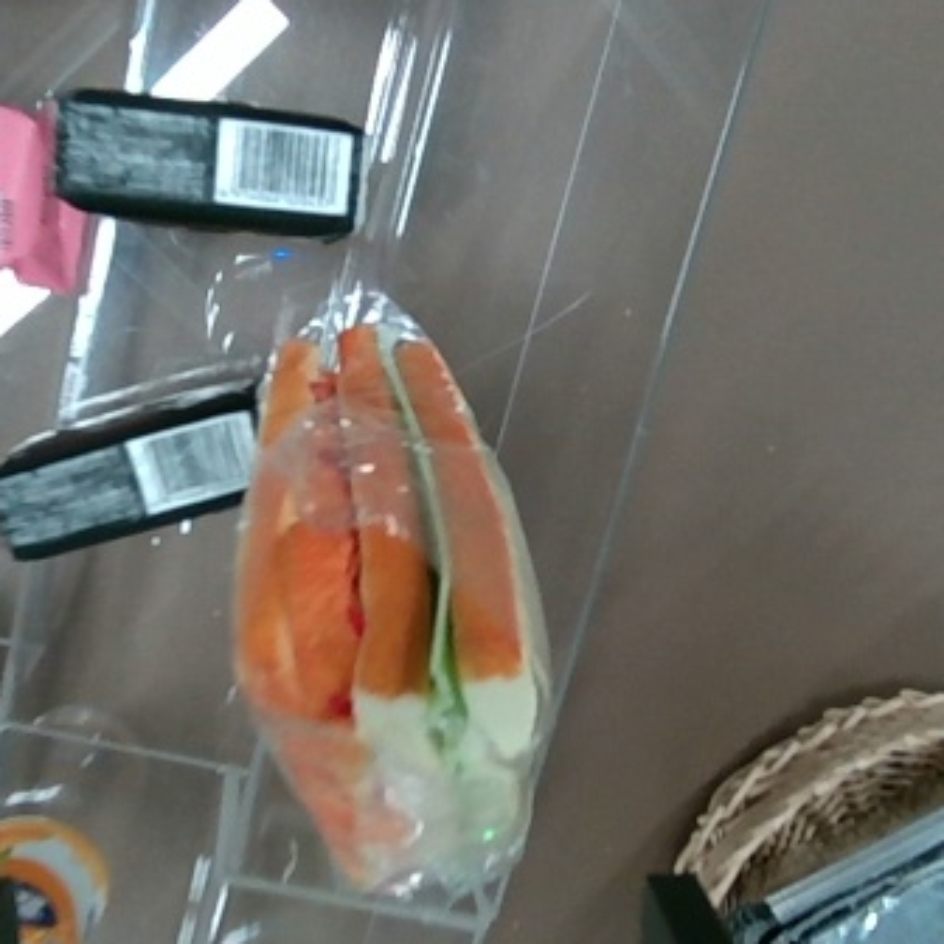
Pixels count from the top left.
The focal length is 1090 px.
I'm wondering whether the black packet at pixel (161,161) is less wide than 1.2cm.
No
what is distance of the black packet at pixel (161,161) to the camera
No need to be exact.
26cm
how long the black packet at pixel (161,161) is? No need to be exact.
7cm
